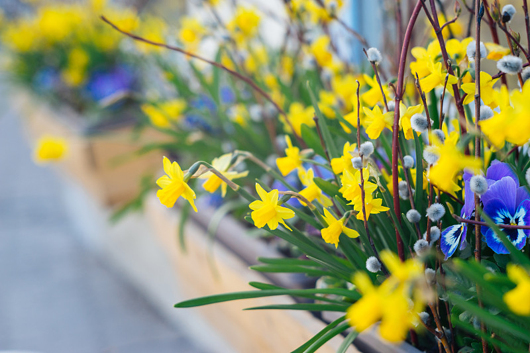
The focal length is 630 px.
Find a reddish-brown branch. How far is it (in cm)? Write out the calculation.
Location: (212, 63)
Edges: (103, 16), (303, 143)
Span in pixels = sqrt((303 - 103)**2 + (143 - 16)**2) = 237 px
Actual span ~ 28.0 cm
Distance = focal length * actual span / span in pixels = 630 * 28.0 / 237 = 74.4 cm
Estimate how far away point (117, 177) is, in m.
1.771
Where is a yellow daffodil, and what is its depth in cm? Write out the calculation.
Location: (389, 299)
Edges: (361, 331), (412, 259)
Span in pixels = sqrt((412 - 361)**2 + (331 - 259)**2) = 88 px
Actual span ~ 5.7 cm
Distance = focal length * actual span / span in pixels = 630 * 5.7 / 88 = 40.8 cm
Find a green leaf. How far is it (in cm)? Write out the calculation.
Location: (265, 293)
Edges: (175, 304), (356, 292)
Span in pixels = sqrt((356 - 175)**2 + (304 - 292)**2) = 181 px
Actual span ~ 17.5 cm
Distance = focal length * actual span / span in pixels = 630 * 17.5 / 181 = 60.9 cm
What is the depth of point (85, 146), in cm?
169.4
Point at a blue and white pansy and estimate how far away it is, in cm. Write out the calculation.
Location: (462, 228)
Edges: (446, 259), (471, 174)
Span in pixels = sqrt((471 - 446)**2 + (259 - 174)**2) = 89 px
Actual span ~ 8.3 cm
Distance = focal length * actual span / span in pixels = 630 * 8.3 / 89 = 58.8 cm
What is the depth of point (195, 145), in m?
1.194
